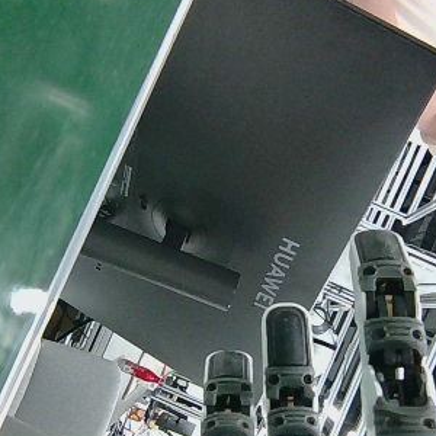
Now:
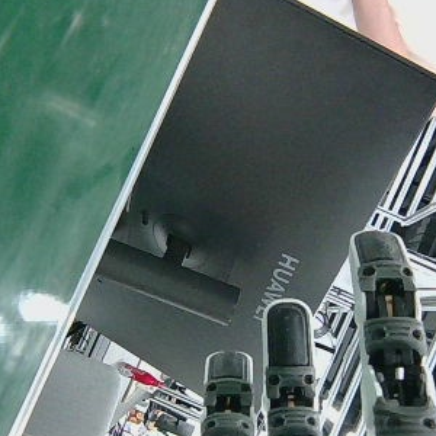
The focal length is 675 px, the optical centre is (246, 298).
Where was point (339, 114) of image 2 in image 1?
[340, 92]
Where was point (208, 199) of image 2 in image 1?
[208, 183]
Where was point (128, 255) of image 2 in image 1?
[127, 239]
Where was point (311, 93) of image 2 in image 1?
[312, 71]
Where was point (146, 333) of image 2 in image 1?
[145, 322]
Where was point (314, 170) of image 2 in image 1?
[315, 151]
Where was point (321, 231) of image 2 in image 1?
[322, 214]
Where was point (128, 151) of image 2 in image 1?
[122, 105]
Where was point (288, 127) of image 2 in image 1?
[289, 106]
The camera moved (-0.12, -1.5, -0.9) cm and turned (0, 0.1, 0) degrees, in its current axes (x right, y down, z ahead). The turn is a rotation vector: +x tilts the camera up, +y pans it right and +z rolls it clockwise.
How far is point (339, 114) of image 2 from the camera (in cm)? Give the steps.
Same point in image 1: (340, 92)
Lens distortion: small
Without the rotation = (340, 92) rotated by (0, -0.1, 0) degrees = (339, 92)
Disparity in y = 92 − 114 = -22 px
Pixels from centre = 92 − 298 = -206 px
Depth = (focal length × move down − pixels from centre × move ahead) / disparity = (675 × (-1.5) − (-206) × (-0.9)) / (-22) = (-1012.5 − 185.4) / (-22) = -1197.9 / (-22) = 54.5 cm
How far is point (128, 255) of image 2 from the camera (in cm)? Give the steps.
Same point in image 1: (127, 239)
Lens distortion: small
Without the rotation = (127, 239) rotated by (0, -0.1, 0) degrees = (126, 239)
Disparity in y = 239 − 255 = -16 px
Pixels from centre = 239 − 298 = -59 px
Depth = (focal length × move down − pixels from centre × move ahead) / disparity = (675 × (-1.5) − (-59) × (-0.9)) / (-16) = (-1012.5 − 53.1) / (-16) = -1065.6 / (-16) = 66.6 cm
